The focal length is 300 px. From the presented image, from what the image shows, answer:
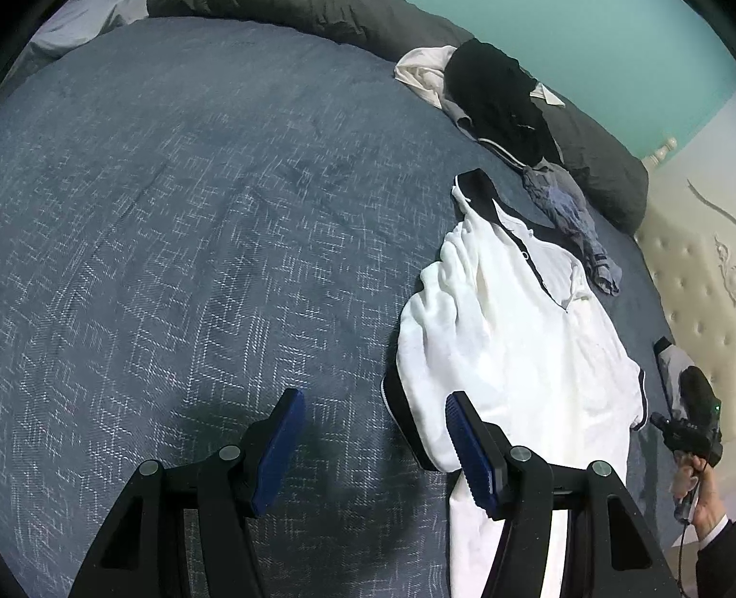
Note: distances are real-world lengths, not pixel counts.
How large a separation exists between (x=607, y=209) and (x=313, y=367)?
1201mm

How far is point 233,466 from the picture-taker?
2.34 inches

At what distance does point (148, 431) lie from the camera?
0.345 feet

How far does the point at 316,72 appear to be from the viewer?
380 mm

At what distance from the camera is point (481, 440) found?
73 mm

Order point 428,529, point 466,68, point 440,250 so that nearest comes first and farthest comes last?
1. point 428,529
2. point 440,250
3. point 466,68

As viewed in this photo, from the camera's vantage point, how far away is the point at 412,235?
258mm

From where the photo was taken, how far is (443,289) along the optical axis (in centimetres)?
20.7

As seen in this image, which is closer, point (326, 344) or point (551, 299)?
point (326, 344)

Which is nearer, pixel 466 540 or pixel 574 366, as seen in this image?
pixel 466 540

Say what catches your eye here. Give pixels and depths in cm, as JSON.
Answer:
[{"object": "bed cover", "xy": [181, 258], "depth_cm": 15.4}, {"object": "dark pillow", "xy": [603, 167], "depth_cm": 71.9}, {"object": "black collar", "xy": [474, 186], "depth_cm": 33.0}]

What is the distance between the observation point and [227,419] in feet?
0.423

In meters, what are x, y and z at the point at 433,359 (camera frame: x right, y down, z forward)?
(0.039, 0.036, 0.170)

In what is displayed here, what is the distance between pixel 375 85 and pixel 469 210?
0.349 meters

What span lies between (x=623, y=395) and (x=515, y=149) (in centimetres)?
51.9

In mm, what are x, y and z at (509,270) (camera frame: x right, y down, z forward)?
(141, -29, 271)

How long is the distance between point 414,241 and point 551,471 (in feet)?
0.725

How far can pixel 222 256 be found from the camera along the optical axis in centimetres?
16.7
